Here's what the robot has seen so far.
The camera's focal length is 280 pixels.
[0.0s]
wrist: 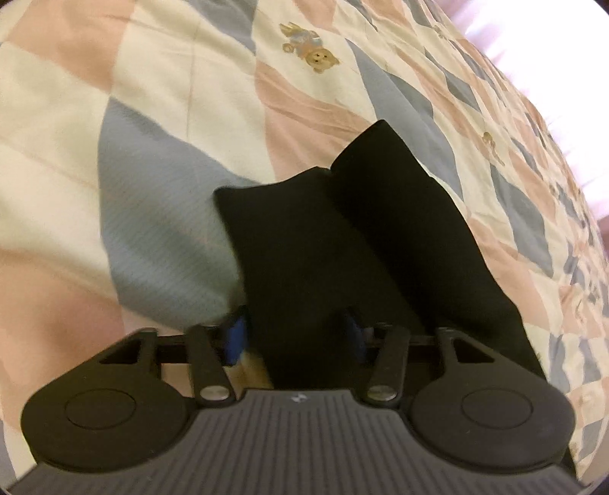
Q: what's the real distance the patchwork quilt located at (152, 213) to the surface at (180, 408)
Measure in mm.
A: 112 millimetres
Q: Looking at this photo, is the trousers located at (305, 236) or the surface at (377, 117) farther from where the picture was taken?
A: the surface at (377, 117)
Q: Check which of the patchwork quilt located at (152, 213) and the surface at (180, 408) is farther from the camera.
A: the patchwork quilt located at (152, 213)
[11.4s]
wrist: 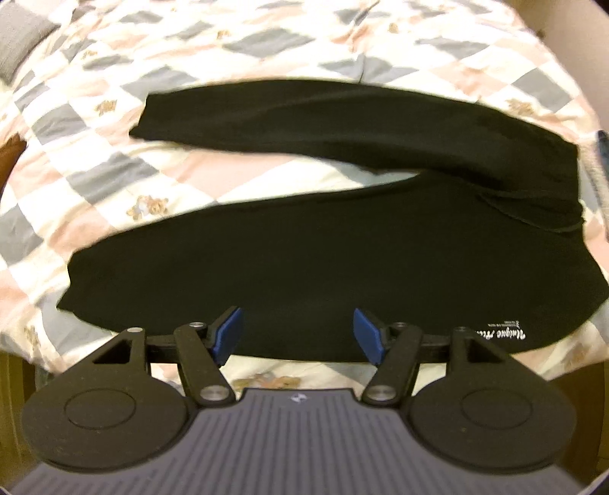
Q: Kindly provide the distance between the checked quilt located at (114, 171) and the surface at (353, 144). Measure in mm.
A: 397 millimetres
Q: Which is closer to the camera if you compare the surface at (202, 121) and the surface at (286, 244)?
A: the surface at (286, 244)
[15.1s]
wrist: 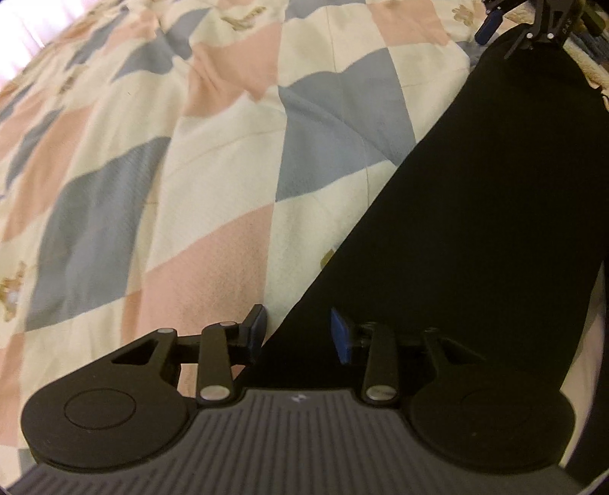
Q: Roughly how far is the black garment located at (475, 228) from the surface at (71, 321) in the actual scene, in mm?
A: 275 millimetres
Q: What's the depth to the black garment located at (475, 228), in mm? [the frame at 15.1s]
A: 145 millimetres
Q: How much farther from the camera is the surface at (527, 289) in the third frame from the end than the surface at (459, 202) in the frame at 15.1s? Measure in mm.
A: 130 millimetres
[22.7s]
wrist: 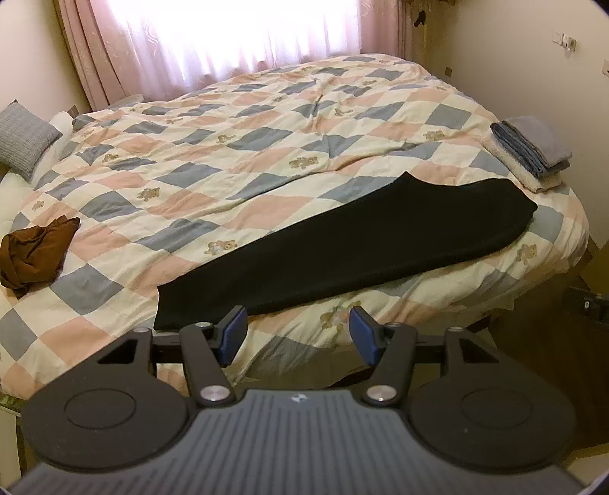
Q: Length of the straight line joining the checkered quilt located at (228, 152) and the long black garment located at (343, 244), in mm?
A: 534 millimetres
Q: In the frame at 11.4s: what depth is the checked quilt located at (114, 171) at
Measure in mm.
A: 403 millimetres
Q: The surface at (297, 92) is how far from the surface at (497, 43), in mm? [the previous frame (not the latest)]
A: 247 millimetres
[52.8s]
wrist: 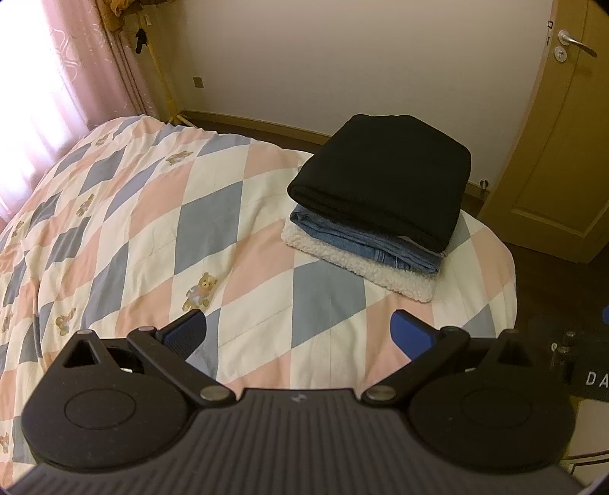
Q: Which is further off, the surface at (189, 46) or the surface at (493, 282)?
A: the surface at (189, 46)
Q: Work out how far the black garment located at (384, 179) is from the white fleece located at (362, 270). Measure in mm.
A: 154 millimetres
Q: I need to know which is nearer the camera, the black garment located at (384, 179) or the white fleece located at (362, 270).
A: the black garment
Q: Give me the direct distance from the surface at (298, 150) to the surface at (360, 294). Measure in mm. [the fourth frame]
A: 500 millimetres
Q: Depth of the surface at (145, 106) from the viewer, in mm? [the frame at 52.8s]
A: 1541 millimetres
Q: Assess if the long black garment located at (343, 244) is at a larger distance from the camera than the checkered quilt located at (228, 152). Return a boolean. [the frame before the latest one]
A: false
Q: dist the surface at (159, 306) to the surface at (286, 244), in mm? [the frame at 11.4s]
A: 181 millimetres
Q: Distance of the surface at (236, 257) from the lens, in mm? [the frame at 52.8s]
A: 515 millimetres
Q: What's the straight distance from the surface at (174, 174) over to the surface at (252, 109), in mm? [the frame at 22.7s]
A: 457 millimetres
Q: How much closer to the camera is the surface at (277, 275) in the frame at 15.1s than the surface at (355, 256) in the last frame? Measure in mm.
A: 305 millimetres
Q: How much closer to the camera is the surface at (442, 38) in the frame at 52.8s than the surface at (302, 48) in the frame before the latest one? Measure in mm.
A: 934 millimetres
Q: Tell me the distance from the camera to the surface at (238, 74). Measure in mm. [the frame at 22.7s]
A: 1837 millimetres
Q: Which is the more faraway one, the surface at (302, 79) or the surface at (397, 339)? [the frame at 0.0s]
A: the surface at (302, 79)
